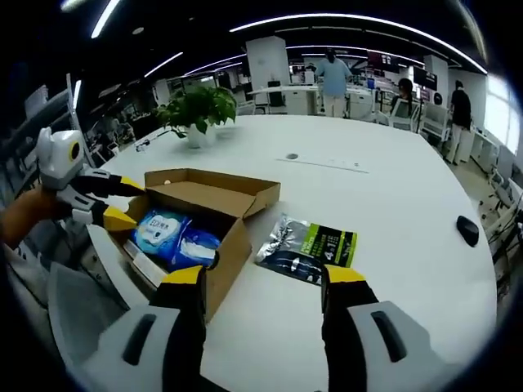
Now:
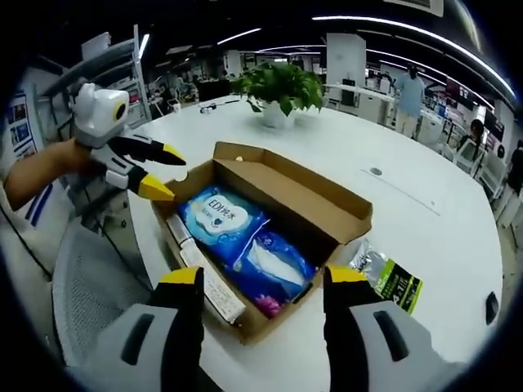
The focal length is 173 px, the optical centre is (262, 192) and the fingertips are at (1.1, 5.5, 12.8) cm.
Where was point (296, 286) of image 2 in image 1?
[211, 259]
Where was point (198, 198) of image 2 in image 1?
[143, 222]
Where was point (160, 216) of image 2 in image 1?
[118, 244]
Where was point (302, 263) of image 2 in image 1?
[217, 243]
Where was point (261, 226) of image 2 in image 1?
[186, 227]
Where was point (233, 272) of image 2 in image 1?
[172, 265]
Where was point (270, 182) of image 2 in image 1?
[191, 193]
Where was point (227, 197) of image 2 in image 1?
[162, 214]
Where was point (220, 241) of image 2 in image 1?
[161, 247]
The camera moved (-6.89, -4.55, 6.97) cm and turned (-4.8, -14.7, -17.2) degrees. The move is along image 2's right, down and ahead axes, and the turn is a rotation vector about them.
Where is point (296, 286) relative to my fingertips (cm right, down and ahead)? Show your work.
Match in image 1: (211, 259)
Lens distortion: too large to triangulate
Depth: about 17.6 cm
Right of the camera: about 3.9 cm
Down from the camera: about 10.8 cm
Offset = (right, down, depth) - fingertips = (3.9, 10.8, 17.6) - (1.1, 5.5, 12.8) = (2.8, 5.3, 4.8) cm
Would closing now pinch that exact spot? no
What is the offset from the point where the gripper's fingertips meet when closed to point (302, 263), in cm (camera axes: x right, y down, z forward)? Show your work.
Match in image 1: (217, 243)
Lens distortion: too large to triangulate
Depth: about 20.0 cm
Right of the camera: about 5.1 cm
Down from the camera: about 8.9 cm
Offset = (right, down, depth) - fingertips = (5.1, 8.9, 20.0) - (1.1, 5.5, 12.8) = (4.0, 3.4, 7.2) cm
Would closing now pinch that exact spot? no
